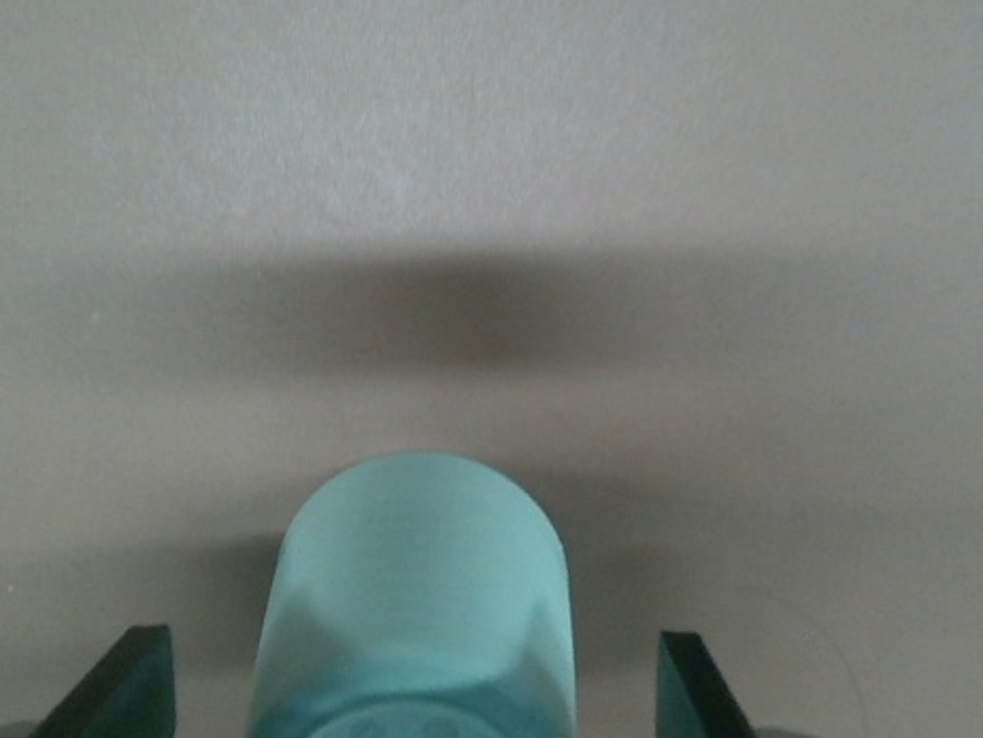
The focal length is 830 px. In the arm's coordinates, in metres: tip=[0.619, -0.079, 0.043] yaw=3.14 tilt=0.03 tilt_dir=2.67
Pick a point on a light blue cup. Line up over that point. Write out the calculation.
Light blue cup: at (413, 709)
Spot straight below the gripper: (423, 651)
Error right in the picture ≈ 0.000 m
Error up in the picture ≈ 0.010 m, after correcting for the viewing angle (in raw pixels, the point is below the landing spot)
Picture right, in the arm's axes = (cos(yaw), sin(yaw)) = (cos(3.14), sin(3.14)) = (-1.000, 0.002)
Picture up, in the arm's axes = (-sin(yaw), cos(yaw)) = (-0.002, -1.000)
Move = error right · picture right + error up · picture up = 0.000 · (-1.000, 0.002) + 0.010 · (-0.002, -1.000) = (0.000, -0.010) m
Target = tip + move = (0.619, -0.079) + (0.000, -0.010) = (0.619, -0.089) m
Distance to move = √(0.000² + (-0.010)²) = 0.010 m
Lined up to begin with (within 0.02 m)? 0.010 < 0.02, so yes
